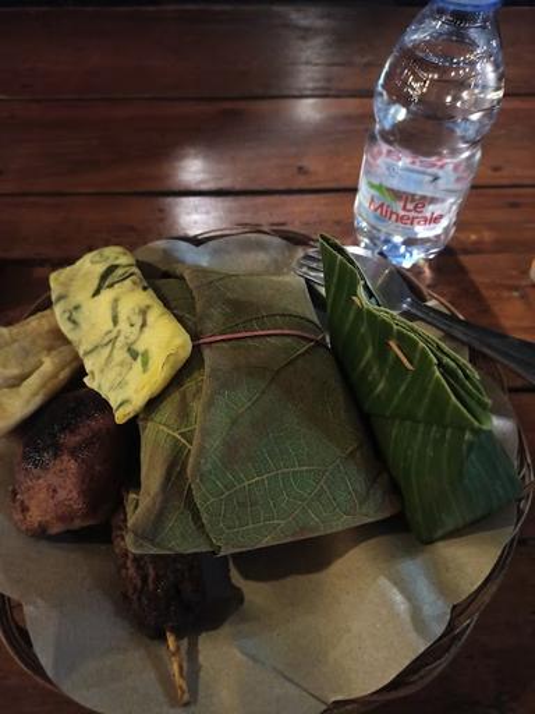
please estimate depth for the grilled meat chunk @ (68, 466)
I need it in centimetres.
44.3

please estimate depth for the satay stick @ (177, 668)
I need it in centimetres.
41.8

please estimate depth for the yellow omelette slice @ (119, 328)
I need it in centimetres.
46.5

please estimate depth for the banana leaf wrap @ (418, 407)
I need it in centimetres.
43.4

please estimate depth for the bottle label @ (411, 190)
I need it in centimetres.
57.2

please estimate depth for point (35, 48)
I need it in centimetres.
74.5

